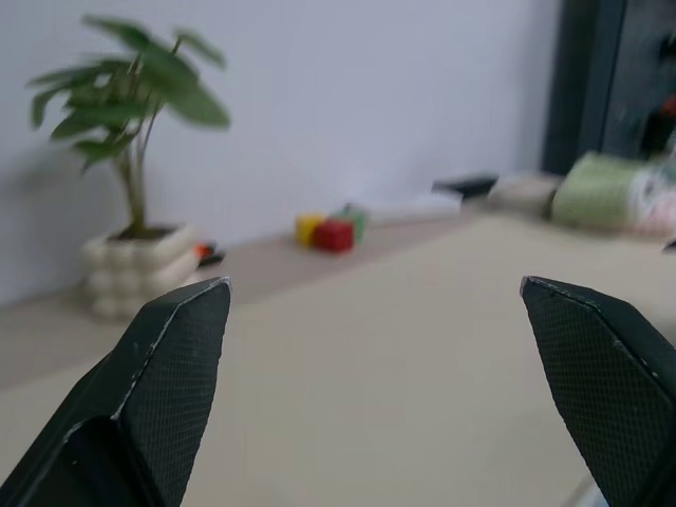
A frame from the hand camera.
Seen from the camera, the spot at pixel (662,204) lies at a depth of 24.5 inches.
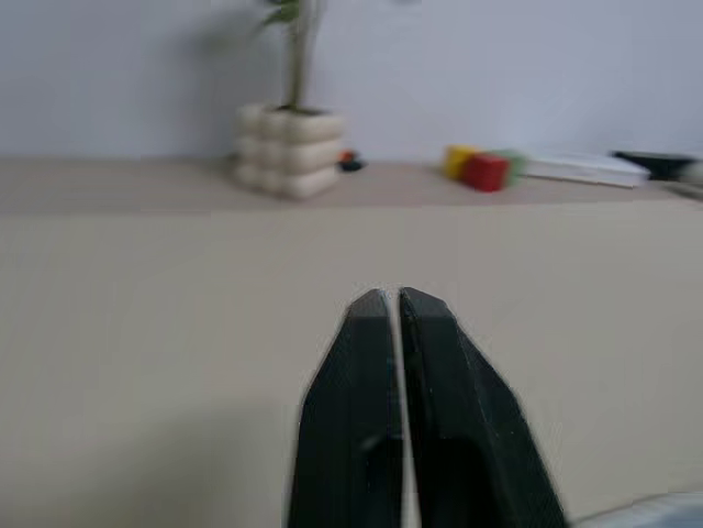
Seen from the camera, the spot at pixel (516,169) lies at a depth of 23.5 inches.
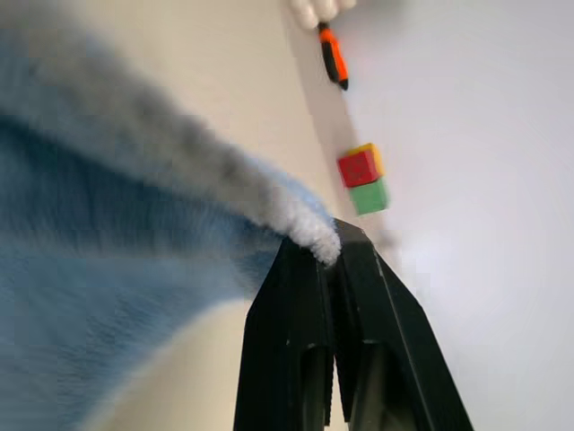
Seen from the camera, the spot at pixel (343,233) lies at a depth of 3.0 inches.
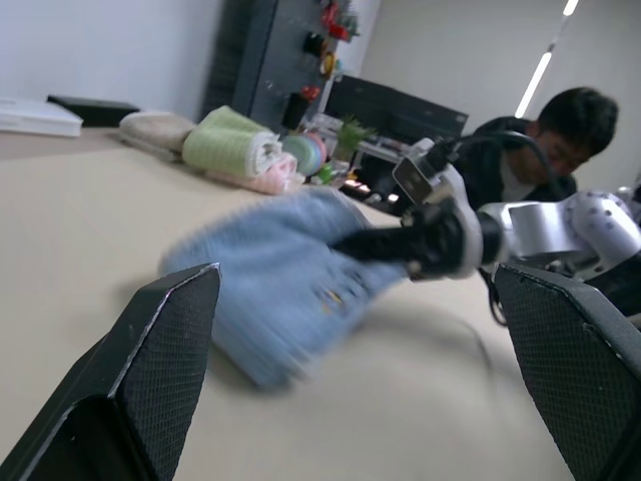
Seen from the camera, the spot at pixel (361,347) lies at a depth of 11.7 inches.
